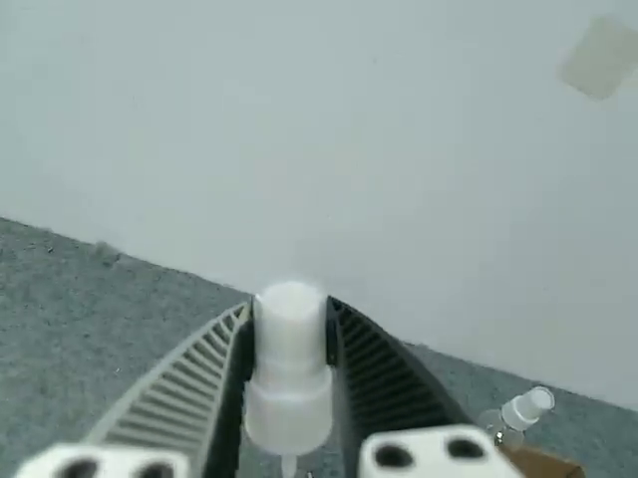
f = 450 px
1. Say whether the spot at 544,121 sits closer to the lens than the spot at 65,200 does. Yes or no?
Yes.
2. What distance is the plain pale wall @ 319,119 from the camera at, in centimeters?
Approx. 46.2 centimetres.
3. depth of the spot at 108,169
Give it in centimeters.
Approx. 50.4 centimetres.
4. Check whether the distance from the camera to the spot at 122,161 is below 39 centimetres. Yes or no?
No.
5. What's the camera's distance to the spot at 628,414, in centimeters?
Approx. 61.9 centimetres.
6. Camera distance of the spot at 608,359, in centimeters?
Approx. 61.3 centimetres.
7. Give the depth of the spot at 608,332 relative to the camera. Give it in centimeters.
Approx. 58.5 centimetres.
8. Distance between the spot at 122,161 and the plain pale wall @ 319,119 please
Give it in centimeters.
Approx. 22.4 centimetres.
